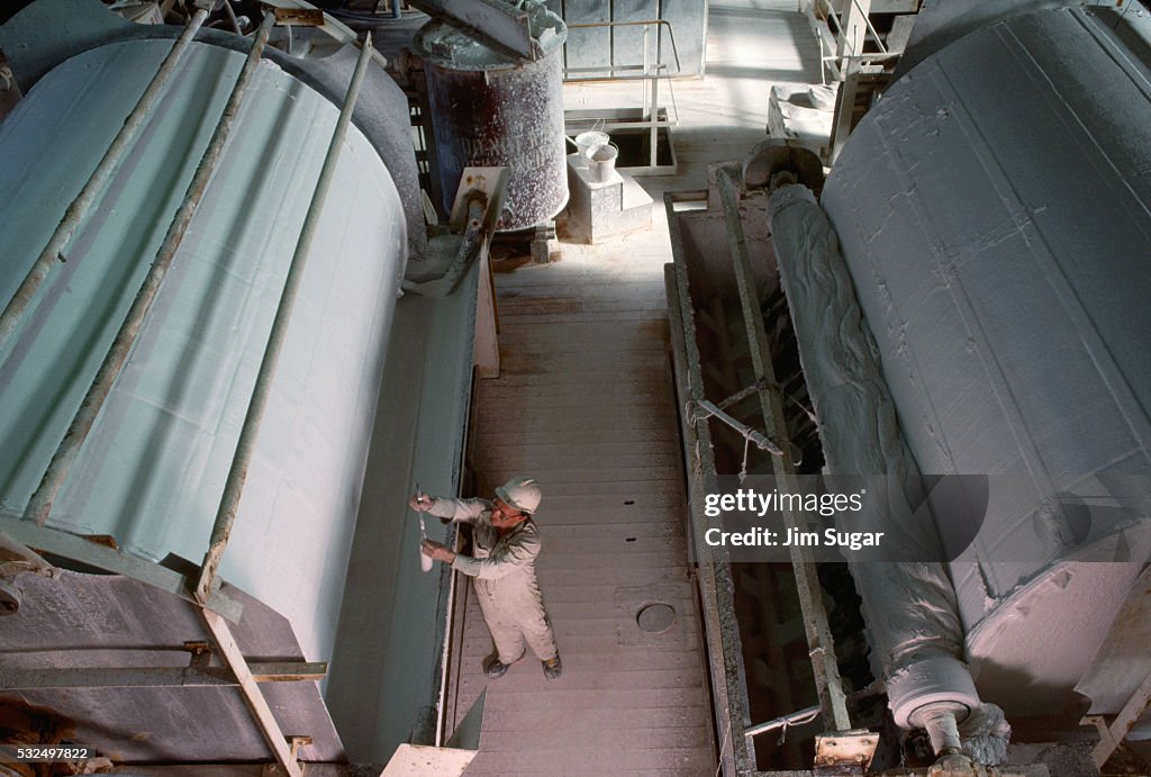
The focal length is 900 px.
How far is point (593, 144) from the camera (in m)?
7.621
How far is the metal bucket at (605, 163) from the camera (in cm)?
738.3
